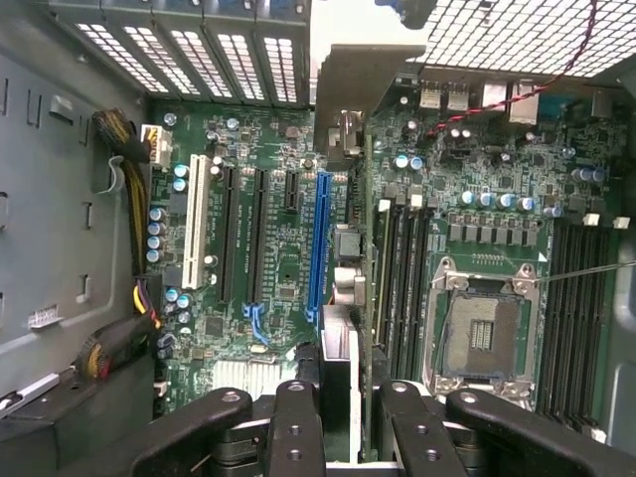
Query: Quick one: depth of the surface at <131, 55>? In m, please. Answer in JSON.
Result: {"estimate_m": 0.194}
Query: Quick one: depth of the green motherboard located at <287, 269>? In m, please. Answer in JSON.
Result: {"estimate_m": 0.265}
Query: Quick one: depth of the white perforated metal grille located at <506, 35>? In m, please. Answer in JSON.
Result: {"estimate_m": 0.188}
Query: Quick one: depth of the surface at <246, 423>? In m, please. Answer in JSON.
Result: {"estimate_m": 0.100}
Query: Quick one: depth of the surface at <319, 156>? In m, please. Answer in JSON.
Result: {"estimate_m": 0.263}
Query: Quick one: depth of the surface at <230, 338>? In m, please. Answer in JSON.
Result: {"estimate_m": 0.265}
